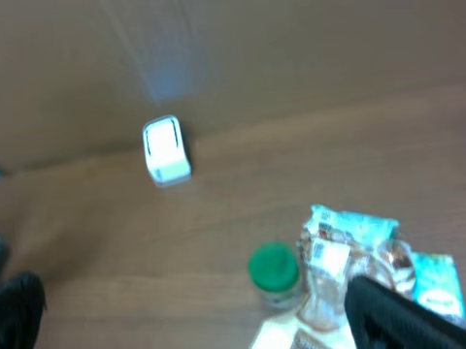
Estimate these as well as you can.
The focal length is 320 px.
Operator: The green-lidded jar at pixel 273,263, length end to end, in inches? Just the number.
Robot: 3.7
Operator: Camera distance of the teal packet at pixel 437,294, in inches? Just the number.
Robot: 14.6
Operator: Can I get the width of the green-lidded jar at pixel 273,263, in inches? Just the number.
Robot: 2.3
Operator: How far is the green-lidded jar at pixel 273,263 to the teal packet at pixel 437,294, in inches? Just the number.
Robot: 7.5
